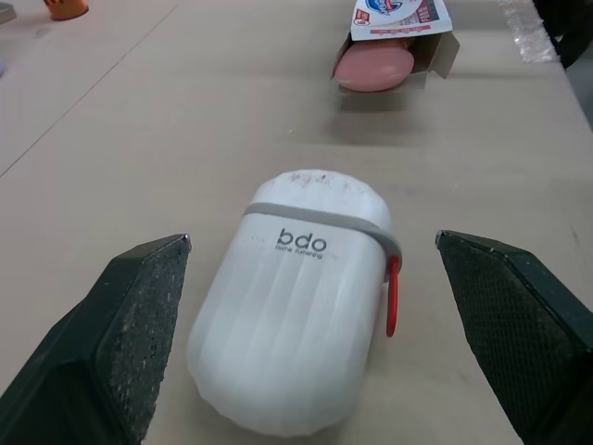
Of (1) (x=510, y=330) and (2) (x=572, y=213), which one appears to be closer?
(1) (x=510, y=330)

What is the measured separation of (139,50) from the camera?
352mm

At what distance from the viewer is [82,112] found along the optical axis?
0.290m

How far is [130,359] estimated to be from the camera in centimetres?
6.4

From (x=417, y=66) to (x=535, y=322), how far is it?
227 millimetres

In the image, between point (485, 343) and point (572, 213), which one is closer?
point (485, 343)

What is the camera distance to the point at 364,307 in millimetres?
127

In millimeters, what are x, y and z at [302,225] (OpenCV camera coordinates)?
(2, 2, 144)

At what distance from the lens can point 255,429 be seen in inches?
4.41

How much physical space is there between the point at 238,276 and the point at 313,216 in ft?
0.126

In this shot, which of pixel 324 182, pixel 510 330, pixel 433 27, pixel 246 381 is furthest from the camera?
pixel 433 27

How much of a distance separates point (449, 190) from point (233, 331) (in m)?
0.148

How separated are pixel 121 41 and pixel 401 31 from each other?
0.965 ft

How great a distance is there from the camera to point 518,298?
6.8cm

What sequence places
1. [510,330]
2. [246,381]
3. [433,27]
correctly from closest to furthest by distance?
[510,330] → [246,381] → [433,27]

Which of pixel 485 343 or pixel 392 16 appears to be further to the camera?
pixel 392 16

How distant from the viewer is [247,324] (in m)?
0.120

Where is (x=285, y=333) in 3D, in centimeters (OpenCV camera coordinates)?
(-0.4, 3.6, 11.7)

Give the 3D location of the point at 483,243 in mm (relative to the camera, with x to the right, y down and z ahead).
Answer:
(42, 5, 83)

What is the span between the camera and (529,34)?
31.4 centimetres

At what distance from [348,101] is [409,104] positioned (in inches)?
1.70

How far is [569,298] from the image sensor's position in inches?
2.50

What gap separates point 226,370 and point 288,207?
0.224 ft
